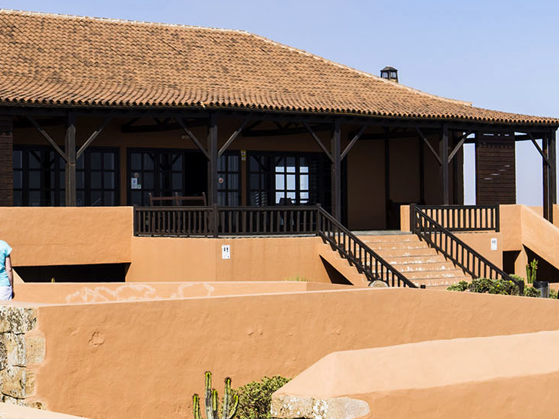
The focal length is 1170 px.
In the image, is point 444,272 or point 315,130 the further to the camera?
point 315,130

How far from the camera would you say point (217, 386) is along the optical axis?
36.1 ft

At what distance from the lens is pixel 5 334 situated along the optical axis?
9.58 metres

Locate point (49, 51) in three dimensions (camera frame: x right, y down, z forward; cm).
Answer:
(-506, -350, 2548)

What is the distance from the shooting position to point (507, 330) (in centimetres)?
1511

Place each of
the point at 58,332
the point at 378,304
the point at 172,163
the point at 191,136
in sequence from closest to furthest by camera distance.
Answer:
the point at 58,332
the point at 378,304
the point at 191,136
the point at 172,163

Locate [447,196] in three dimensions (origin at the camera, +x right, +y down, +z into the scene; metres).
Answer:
(3.67, -0.29, 26.42)

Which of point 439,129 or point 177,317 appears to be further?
point 439,129

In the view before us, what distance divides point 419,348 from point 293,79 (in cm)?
2152

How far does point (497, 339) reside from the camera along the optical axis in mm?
7100

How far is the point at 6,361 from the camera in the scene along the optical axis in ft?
31.3

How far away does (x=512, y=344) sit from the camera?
711cm

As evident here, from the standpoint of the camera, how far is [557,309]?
15545 mm

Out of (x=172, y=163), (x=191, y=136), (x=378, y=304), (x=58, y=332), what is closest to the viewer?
(x=58, y=332)

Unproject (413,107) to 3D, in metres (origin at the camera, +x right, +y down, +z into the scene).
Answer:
(3.01, -2.31, 26.87)

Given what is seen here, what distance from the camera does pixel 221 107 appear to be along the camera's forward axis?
22822 mm

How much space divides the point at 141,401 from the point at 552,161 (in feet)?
67.1

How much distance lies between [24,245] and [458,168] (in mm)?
14032

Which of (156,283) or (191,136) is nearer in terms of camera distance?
(156,283)

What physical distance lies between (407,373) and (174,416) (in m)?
4.67

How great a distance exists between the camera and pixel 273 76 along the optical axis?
27.7 meters

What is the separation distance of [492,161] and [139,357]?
19552 mm

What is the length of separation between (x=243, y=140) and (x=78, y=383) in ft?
58.2
